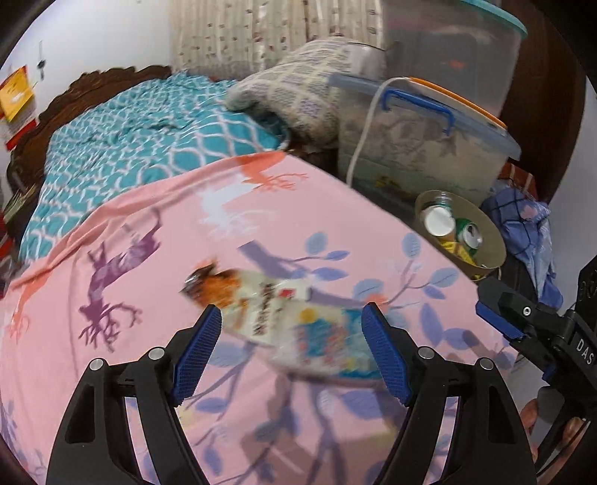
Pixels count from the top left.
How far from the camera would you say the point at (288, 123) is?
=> It's roughly 538mm from the lens.
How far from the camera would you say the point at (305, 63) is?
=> It's roughly 524mm from the lens.
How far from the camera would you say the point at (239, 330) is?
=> It's roughly 205mm from the lens.
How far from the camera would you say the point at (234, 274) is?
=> It's roughly 233mm from the lens.
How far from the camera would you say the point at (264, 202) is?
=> It's roughly 365mm from the lens.
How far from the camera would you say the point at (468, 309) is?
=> It's roughly 213mm from the lens.
